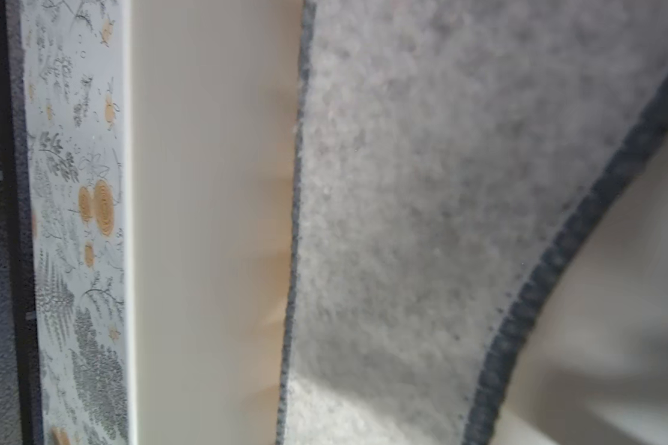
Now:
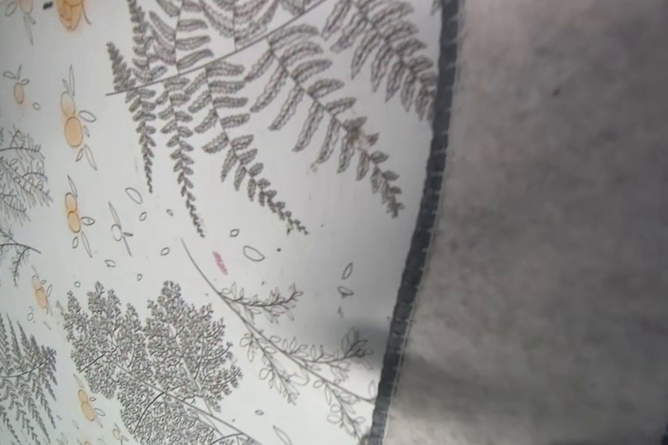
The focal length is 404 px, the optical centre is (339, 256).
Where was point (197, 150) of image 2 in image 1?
out of view
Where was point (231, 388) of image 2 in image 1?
out of view
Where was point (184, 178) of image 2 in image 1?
out of view
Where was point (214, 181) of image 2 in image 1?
out of view
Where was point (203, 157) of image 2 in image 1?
out of view
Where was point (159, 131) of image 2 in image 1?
out of view
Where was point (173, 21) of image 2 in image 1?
out of view
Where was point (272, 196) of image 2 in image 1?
out of view
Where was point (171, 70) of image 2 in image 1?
out of view
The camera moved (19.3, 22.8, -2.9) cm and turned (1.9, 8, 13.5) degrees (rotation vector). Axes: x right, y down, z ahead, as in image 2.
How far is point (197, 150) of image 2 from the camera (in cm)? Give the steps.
Same point in image 1: out of view, so can't triangulate
Depth ≈ 12.9 cm
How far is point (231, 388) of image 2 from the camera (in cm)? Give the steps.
Same point in image 1: out of view, so can't triangulate
Depth ≈ 14.5 cm
